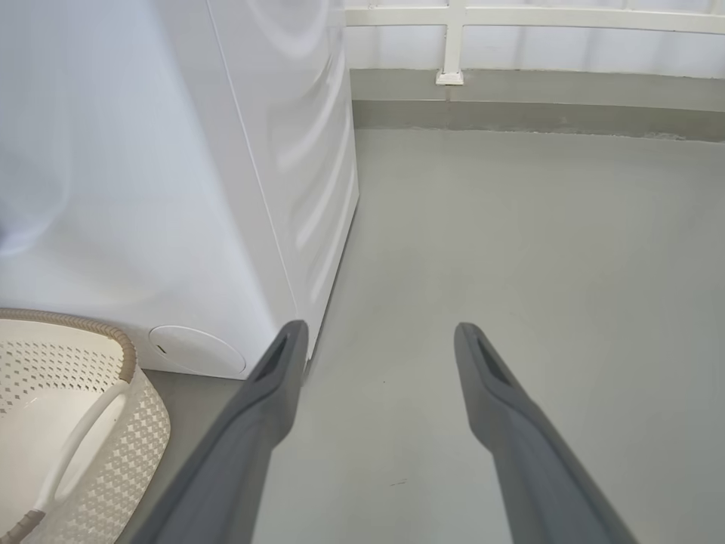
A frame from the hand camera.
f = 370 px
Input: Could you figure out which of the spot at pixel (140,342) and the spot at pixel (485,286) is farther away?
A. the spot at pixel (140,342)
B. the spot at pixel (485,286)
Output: B
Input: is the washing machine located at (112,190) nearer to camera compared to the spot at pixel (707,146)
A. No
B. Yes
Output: B
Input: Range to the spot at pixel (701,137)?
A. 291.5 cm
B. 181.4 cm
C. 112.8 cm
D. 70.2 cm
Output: D
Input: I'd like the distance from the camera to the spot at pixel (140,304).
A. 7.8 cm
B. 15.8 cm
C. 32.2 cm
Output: C
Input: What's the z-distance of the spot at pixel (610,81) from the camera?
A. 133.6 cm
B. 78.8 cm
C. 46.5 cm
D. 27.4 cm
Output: B
